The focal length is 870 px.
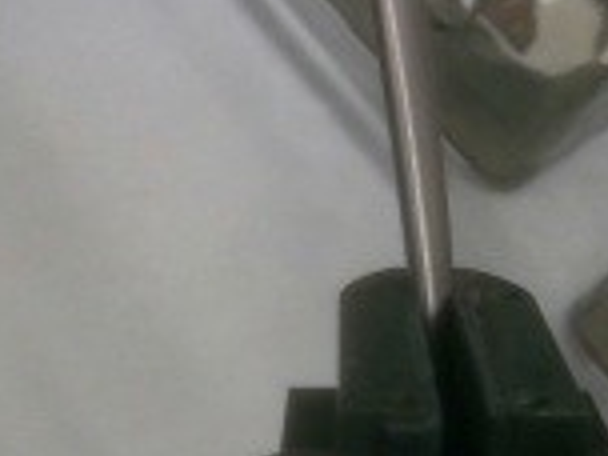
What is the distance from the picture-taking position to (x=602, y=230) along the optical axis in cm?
24.6

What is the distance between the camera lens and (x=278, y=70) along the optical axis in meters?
0.25

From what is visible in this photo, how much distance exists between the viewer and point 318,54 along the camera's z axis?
256 mm

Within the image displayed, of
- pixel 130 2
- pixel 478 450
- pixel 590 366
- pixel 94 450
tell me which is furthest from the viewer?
pixel 130 2

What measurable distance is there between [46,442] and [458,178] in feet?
0.42

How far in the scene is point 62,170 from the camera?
0.23 m

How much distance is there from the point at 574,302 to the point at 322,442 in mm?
170

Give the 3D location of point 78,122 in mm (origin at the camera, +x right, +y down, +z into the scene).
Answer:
(-58, -27, 232)

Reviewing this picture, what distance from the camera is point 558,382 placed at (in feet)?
0.25

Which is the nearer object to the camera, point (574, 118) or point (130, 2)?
point (574, 118)

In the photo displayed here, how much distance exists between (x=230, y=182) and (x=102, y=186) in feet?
0.11

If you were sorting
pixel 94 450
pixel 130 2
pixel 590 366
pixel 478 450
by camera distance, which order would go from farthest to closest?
pixel 130 2
pixel 590 366
pixel 94 450
pixel 478 450

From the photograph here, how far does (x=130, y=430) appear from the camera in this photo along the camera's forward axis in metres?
0.20

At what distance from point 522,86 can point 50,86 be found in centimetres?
12.2

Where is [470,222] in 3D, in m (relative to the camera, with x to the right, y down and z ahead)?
(0.046, -0.002, 0.240)

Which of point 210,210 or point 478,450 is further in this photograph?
point 210,210

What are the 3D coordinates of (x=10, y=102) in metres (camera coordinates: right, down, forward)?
(-0.075, -0.032, 0.231)

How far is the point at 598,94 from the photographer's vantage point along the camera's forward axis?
8.07 inches

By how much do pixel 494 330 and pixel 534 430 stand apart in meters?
0.02

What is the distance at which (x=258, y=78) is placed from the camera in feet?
0.81

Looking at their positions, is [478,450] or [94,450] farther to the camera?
[94,450]

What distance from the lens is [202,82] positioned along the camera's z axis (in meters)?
0.24

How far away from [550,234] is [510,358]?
6.67 inches
